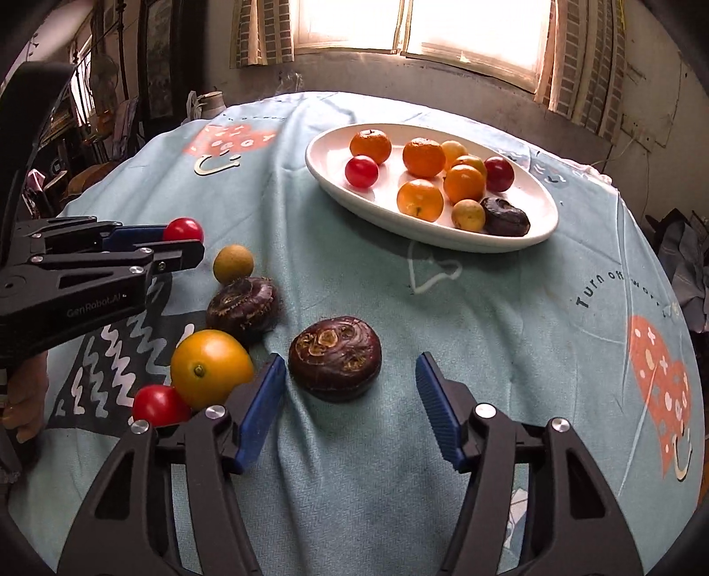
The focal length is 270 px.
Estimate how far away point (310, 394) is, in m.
0.118
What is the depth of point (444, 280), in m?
0.171
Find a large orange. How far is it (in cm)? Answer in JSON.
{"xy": [208, 364], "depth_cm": 9.5}
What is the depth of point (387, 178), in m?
0.255
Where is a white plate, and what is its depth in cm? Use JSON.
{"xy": [328, 154], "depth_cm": 25.7}
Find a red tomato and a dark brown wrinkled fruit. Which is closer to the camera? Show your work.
Red tomato: pixel (360, 170), depth ≈ 21.9 cm
Dark brown wrinkled fruit: pixel (336, 356), depth ≈ 11.4 cm
Depths: 11.4 < 21.9
Answer: dark brown wrinkled fruit
